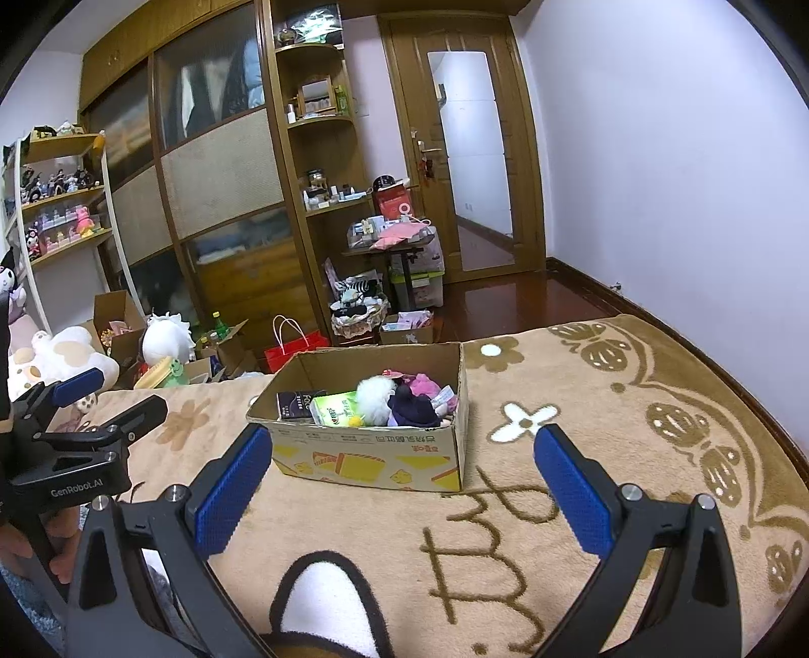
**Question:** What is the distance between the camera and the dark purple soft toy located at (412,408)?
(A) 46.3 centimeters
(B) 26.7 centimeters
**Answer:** (B)

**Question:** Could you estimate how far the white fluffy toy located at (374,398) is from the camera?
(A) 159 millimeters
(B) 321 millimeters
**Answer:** (B)

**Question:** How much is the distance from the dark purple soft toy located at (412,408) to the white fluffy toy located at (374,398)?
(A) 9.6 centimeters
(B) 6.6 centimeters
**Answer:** (B)

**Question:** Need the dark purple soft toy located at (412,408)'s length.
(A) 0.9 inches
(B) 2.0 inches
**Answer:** (B)

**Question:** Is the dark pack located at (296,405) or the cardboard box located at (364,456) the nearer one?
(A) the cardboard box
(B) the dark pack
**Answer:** (A)

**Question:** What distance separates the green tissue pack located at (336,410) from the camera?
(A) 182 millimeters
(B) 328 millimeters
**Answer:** (B)

